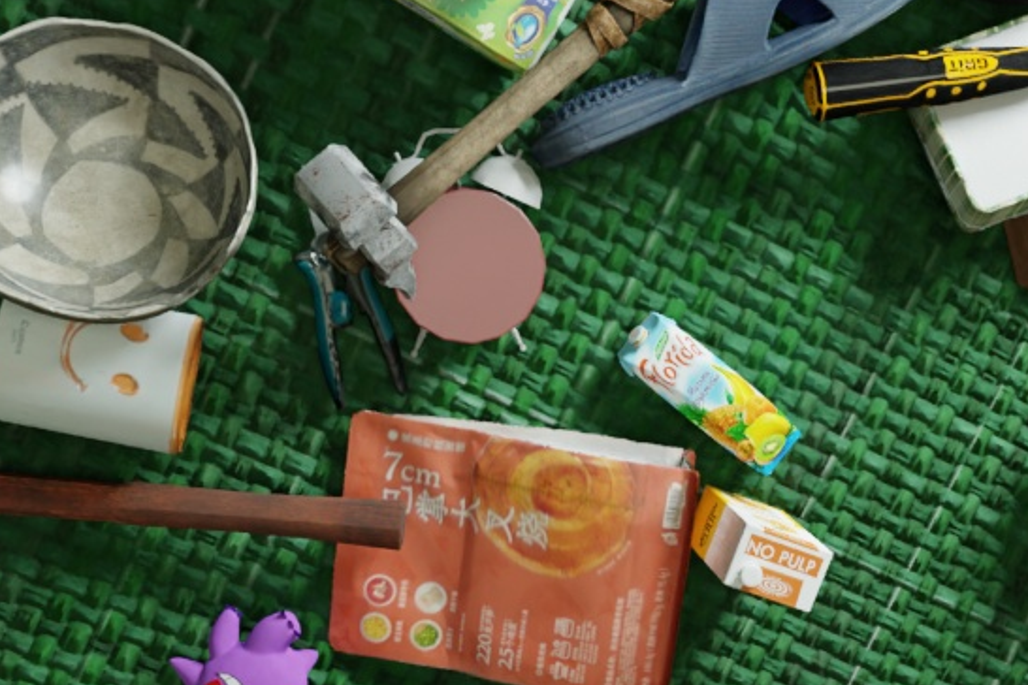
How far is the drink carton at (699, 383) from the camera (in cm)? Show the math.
Opposite edges: (630, 331), (784, 455)
Physical size ≈ 12.8 cm
Size in pixels = √((784 − 630)² + (455 − 331)²) = 198 px
Focal length ≈ 1730 px
Depth = focal length × physical size / size in pixels = 1730 × 12.8 / 198 = 111.8 cm
